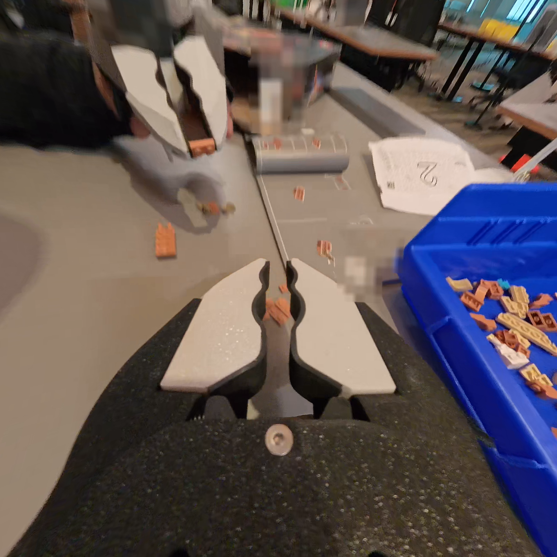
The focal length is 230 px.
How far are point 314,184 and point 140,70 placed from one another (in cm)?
20.6

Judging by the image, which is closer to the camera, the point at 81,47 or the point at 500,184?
the point at 500,184

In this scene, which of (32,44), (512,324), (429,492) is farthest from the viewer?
(32,44)

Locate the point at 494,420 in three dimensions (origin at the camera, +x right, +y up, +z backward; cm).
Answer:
(12.0, -7.9, -13.0)

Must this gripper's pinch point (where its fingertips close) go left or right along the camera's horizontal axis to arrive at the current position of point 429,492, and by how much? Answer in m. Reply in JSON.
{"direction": "right", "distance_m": 0.028}

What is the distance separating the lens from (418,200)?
317 mm

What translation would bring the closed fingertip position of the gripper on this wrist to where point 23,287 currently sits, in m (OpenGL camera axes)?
(-0.197, -0.016, -0.036)

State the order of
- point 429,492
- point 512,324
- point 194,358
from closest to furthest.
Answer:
point 429,492 → point 194,358 → point 512,324

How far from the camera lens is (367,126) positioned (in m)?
0.46

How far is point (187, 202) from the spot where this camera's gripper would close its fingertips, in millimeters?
174

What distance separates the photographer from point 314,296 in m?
0.10

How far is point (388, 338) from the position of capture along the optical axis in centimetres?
7.9

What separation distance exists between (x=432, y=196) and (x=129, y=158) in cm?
40.5

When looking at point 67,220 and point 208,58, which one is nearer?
point 208,58

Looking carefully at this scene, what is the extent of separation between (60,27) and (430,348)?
2.35 metres

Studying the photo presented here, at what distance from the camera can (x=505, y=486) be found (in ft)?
0.47

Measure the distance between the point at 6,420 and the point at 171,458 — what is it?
164 millimetres

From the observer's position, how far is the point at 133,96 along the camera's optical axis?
15.6cm

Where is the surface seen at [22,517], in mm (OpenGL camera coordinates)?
(-122, -115, -112)

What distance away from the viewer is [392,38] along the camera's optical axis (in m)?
2.26

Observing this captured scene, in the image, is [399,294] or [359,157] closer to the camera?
[399,294]

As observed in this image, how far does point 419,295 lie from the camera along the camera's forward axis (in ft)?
0.59

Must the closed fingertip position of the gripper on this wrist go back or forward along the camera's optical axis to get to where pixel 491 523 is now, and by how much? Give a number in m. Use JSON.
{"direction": "back", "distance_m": 0.102}

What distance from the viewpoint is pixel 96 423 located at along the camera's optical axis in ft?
0.18

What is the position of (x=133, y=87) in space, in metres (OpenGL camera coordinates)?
(-0.098, 0.129, -0.158)

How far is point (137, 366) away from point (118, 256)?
0.18 meters

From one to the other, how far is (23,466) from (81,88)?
32.5cm
